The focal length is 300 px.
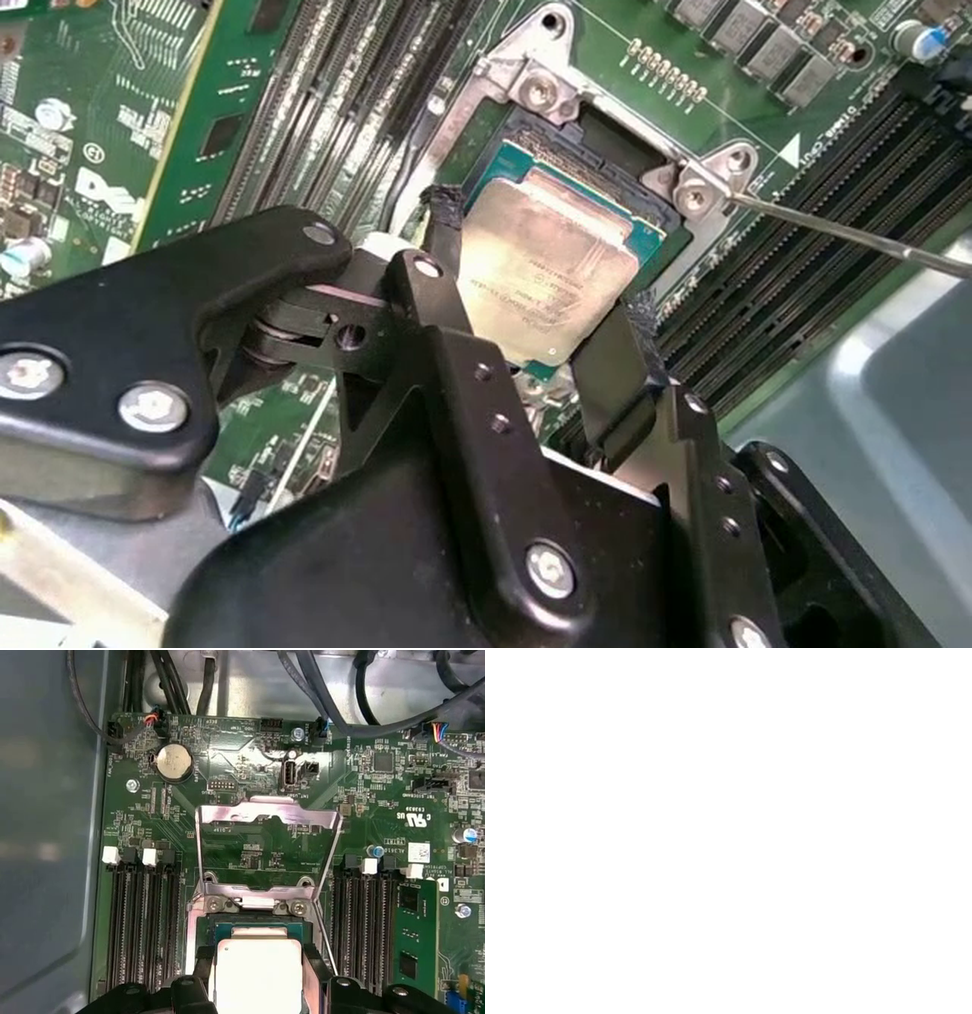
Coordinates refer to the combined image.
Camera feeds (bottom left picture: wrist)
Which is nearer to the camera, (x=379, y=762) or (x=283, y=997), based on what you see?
(x=283, y=997)

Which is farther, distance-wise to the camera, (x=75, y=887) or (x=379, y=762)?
(x=379, y=762)

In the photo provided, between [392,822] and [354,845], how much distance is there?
2.7 centimetres

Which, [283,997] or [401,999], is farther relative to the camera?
[283,997]

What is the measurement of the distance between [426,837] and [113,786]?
0.608 ft

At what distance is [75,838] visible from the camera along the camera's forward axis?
0.15 m

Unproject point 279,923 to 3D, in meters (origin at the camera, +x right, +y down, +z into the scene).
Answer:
(0.020, 0.047, 0.158)

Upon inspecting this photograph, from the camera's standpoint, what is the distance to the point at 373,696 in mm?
194

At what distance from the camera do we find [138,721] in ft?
0.57

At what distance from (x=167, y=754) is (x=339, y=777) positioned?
0.328 ft

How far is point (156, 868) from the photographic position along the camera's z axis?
0.17 m

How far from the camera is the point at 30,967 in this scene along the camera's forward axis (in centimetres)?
12.0

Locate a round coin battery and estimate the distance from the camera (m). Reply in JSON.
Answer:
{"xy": [172, 763], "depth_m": 0.168}

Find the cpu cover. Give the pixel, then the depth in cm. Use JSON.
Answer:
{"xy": [265, 811], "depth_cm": 12.3}

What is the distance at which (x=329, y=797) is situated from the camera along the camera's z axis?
0.576 ft

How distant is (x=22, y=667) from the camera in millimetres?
108

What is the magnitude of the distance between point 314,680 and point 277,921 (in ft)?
0.39

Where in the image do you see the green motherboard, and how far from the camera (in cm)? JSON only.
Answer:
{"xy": [250, 749], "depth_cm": 17.6}

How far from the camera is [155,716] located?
6.14 inches

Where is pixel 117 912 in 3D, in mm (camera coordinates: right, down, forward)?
(-68, 43, 166)
